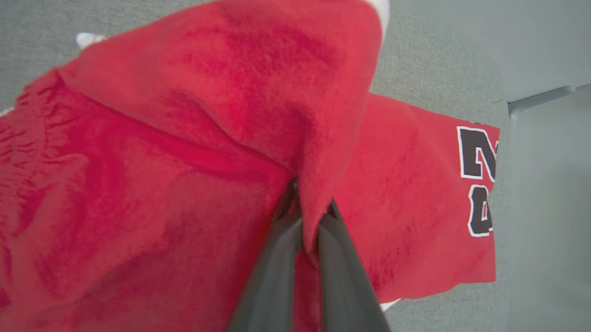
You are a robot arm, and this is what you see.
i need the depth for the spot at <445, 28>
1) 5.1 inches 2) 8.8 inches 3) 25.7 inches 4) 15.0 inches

2

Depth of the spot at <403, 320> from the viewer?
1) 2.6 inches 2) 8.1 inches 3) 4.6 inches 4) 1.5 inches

2

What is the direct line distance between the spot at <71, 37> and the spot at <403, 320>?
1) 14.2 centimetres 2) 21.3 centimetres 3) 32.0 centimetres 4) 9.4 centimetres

3

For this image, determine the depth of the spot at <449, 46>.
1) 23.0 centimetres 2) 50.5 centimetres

1

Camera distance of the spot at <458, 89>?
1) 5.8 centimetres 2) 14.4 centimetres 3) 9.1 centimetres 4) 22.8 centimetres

4

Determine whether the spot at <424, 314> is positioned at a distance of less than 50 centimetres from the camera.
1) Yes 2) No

1

